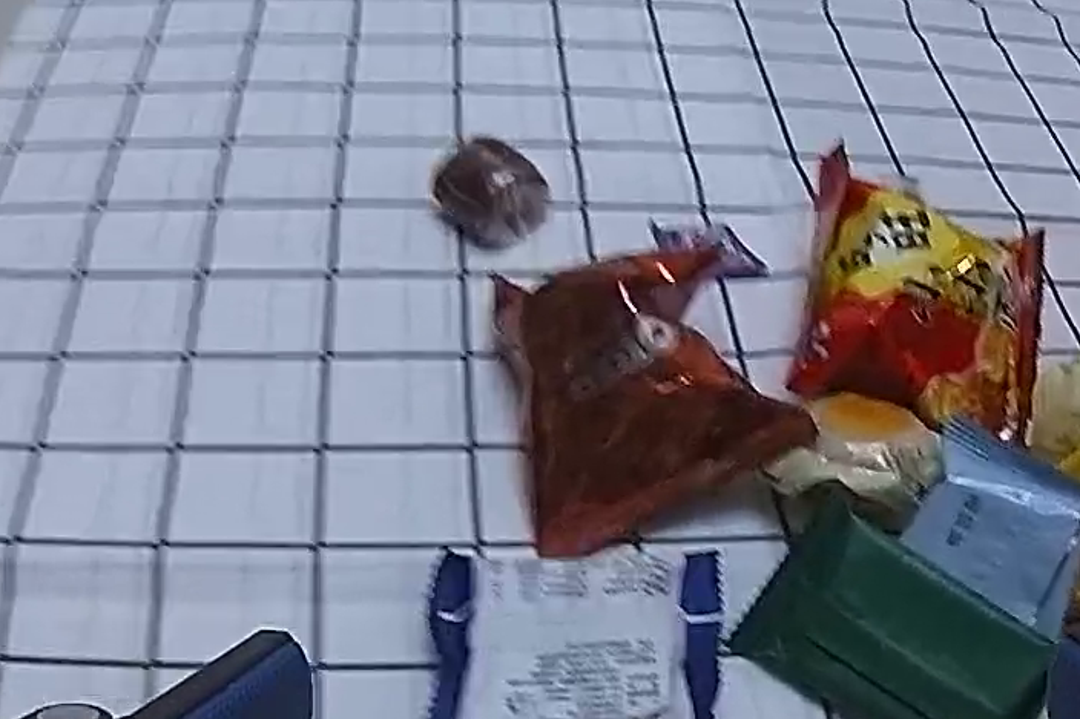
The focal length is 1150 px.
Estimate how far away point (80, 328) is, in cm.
35.8
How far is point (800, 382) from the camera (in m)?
0.357
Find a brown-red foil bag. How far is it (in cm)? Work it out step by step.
Pixel: (620, 405)
Edge pixels: (627, 257), (680, 510)
Size in pixels = √((680 − 627)² + (510 − 257)²) = 258 px
Actual size ≈ 7.8 cm
Distance from the camera = focal length × actual size / size in pixels = 1150 × 7.8 / 258 = 34.8 cm
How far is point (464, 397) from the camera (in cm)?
37.1
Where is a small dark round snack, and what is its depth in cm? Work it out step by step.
Pixel: (490, 186)
Edge pixels: (447, 153), (530, 235)
Size in pixels = √((530 − 447)² + (235 − 153)²) = 117 px
Actual size ≈ 4.3 cm
Distance from the camera = focal length × actual size / size in pixels = 1150 × 4.3 / 117 = 42.3 cm
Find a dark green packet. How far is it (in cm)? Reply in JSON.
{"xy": [892, 643], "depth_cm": 31.2}
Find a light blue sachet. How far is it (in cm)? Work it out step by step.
Pixel: (994, 534)
Edge pixels: (968, 588), (1042, 463)
Size in pixels = √((1042 − 968)² + (588 − 463)²) = 145 px
Actual size ≈ 4.3 cm
Distance from the camera = focal length × actual size / size in pixels = 1150 × 4.3 / 145 = 34.1 cm
